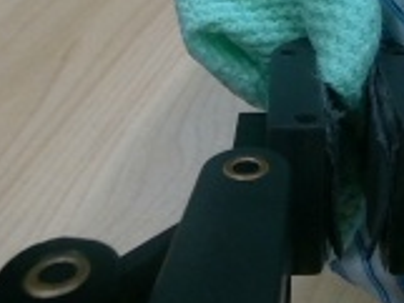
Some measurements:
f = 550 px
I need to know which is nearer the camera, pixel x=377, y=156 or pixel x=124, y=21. Pixel x=377, y=156.
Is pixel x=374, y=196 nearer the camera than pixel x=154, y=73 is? Yep.
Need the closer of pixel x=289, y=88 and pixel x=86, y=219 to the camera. Pixel x=289, y=88.
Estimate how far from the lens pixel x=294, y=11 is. 104 millimeters.
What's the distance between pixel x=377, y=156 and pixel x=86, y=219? 148 millimeters.
